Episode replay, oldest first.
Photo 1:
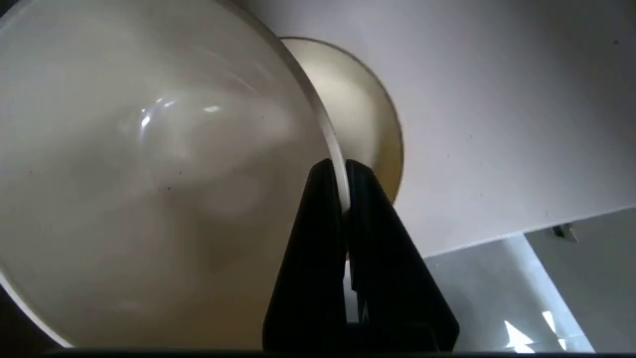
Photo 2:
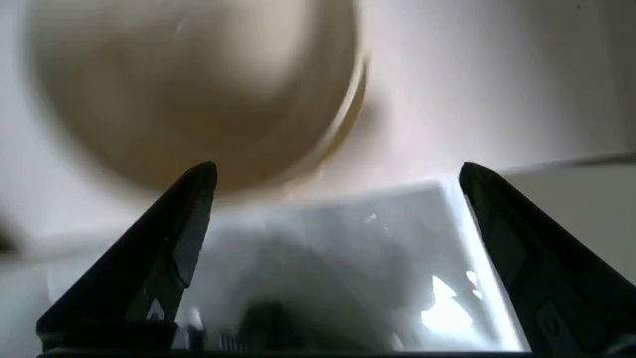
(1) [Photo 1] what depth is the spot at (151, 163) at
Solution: 18.4 cm or so.
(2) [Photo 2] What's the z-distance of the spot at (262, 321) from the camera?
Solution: It's about 63.9 cm away.
